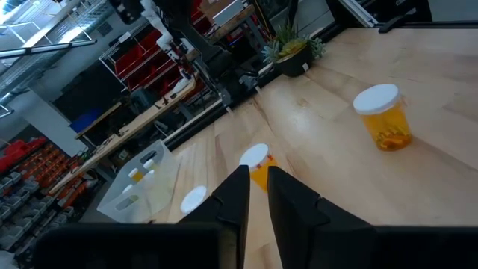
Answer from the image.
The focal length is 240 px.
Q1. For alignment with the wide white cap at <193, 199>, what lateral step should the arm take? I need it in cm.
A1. From here, 7.5 cm to the left.

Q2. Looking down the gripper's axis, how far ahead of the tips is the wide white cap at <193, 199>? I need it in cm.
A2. 18.0 cm forward.

